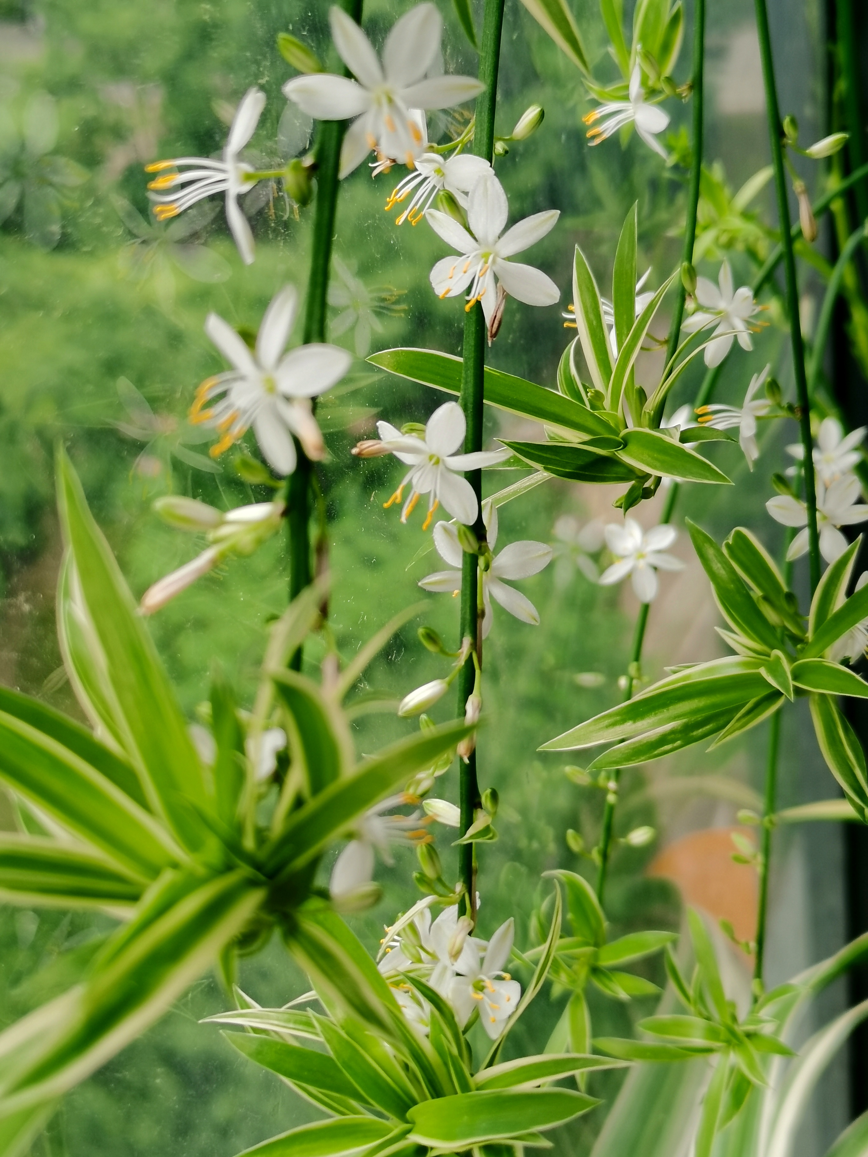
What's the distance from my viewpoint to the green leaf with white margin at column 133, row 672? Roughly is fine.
6 inches
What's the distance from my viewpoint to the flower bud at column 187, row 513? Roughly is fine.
6 inches
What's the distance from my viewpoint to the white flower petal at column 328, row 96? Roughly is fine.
6 inches
